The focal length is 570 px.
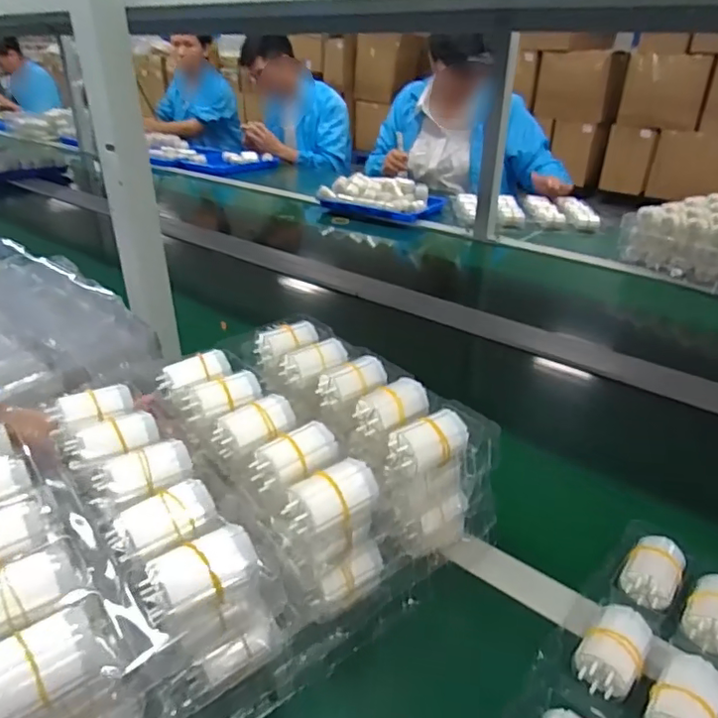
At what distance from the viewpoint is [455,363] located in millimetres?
1423

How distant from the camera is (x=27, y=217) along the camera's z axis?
168.6 centimetres

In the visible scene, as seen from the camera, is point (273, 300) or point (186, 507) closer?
point (186, 507)

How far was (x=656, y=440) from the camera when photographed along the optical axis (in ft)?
3.91

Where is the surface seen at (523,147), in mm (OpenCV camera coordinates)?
(481, -621, 1667)

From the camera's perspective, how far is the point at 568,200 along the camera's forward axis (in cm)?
148.5

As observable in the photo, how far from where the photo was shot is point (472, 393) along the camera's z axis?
148.4cm

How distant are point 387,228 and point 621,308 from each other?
0.58 meters

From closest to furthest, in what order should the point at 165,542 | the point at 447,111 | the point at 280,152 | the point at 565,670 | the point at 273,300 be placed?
the point at 165,542, the point at 565,670, the point at 273,300, the point at 447,111, the point at 280,152

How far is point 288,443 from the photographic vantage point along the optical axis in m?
0.41

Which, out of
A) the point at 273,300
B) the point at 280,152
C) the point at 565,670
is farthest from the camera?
the point at 280,152

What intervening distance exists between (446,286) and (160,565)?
167.6 cm

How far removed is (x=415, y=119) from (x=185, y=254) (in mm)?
865

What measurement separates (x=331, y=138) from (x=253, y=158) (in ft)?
0.98

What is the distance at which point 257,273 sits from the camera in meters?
1.39

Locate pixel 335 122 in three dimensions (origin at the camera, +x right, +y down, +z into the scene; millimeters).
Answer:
(-84, -850, 2044)

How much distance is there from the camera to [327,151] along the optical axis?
205.5 centimetres

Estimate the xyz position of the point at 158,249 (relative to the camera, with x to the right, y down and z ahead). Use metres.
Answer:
(-0.238, -0.130, 0.673)

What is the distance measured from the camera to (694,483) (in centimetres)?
110.6

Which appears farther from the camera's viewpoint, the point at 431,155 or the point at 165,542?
the point at 431,155

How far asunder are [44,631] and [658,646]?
1.346ft

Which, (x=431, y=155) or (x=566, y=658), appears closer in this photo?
(x=566, y=658)

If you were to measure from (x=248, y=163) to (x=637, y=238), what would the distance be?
1.30 meters
